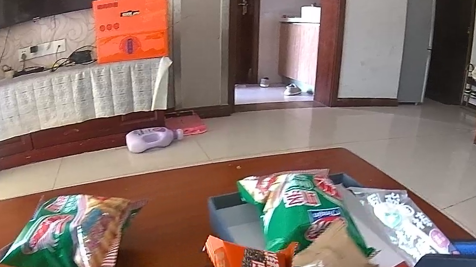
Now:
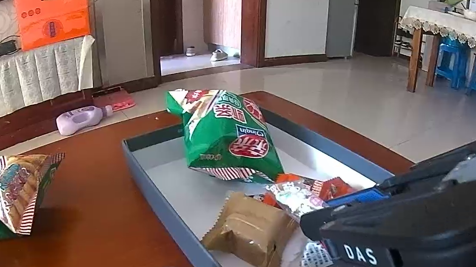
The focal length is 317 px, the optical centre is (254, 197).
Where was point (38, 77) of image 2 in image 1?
[112, 92]
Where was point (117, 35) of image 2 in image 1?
[194, 60]
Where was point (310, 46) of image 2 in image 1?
[382, 90]
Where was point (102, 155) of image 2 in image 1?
[181, 201]
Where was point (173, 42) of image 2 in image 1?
[247, 71]
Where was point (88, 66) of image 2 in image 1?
[163, 87]
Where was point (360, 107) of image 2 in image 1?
[427, 159]
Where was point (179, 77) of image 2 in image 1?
[252, 108]
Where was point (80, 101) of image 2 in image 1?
[151, 121]
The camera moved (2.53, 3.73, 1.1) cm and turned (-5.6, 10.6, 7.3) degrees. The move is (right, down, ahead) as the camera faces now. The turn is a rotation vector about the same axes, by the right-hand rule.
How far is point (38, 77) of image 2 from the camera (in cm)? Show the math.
Match in image 1: (112, 92)
Lens distortion: too large to triangulate
Depth ≈ 133.3 cm
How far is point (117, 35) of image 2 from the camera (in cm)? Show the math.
Match in image 1: (194, 60)
Lens distortion: too large to triangulate
Depth ≈ 181.2 cm
